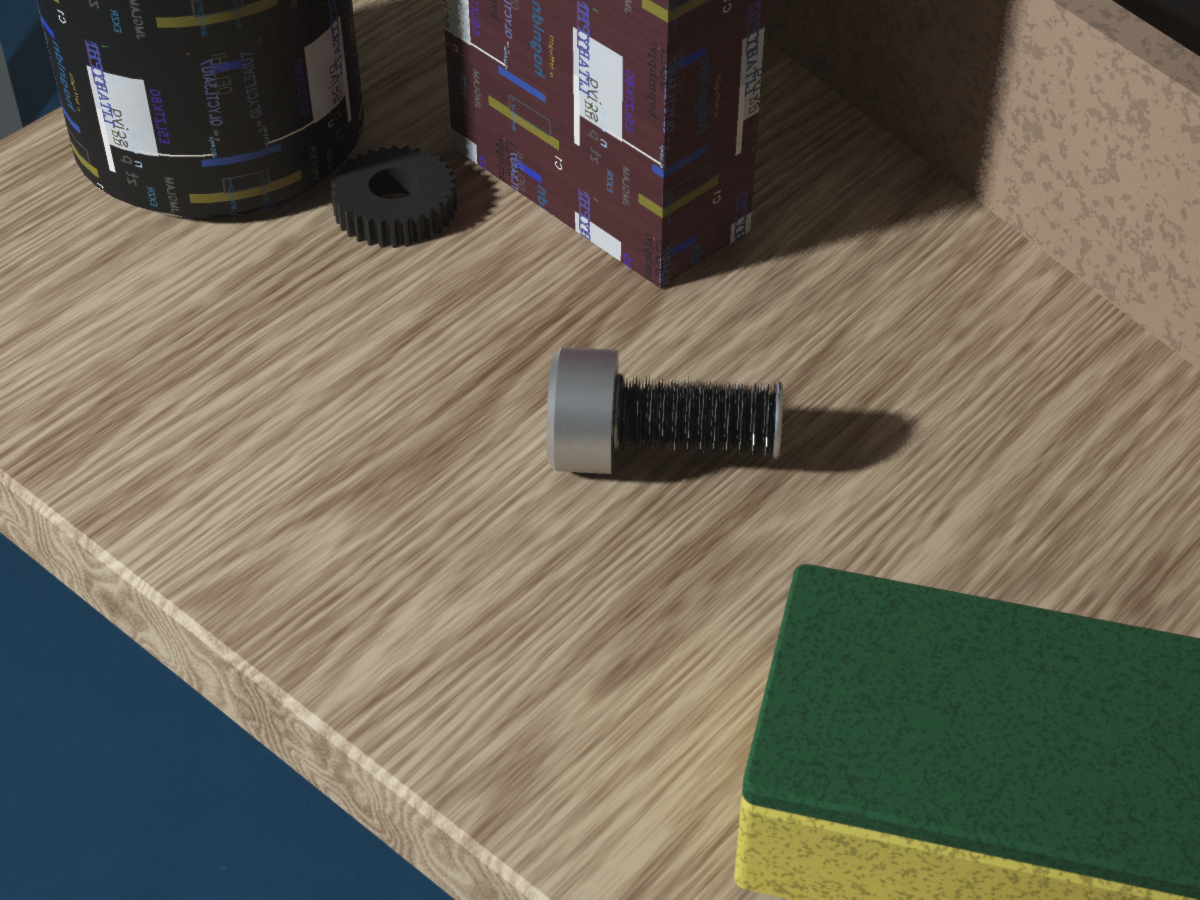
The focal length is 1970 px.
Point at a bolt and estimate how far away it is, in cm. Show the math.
Position in the image: (652, 415)
Opposite edges: (547, 408), (781, 419)
Size in pixels = sqrt((781 - 547)**2 + (419 - 408)**2) = 234 px
Actual size ~ 5.8 cm
Depth = focal length * actual size / size in pixels = 1970 * 5.8 / 234 = 48.8 cm
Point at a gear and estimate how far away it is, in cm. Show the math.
Position in the image: (399, 214)
Opposite edges: (332, 201), (455, 192)
Size in pixels = sqrt((455 - 332)**2 + (201 - 192)**2) = 123 px
Actual size ~ 3.5 cm
Depth = focal length * actual size / size in pixels = 1970 * 3.5 / 123 = 56.1 cm
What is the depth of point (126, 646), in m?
1.62
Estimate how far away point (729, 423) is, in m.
0.48
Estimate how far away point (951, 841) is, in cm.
38.0
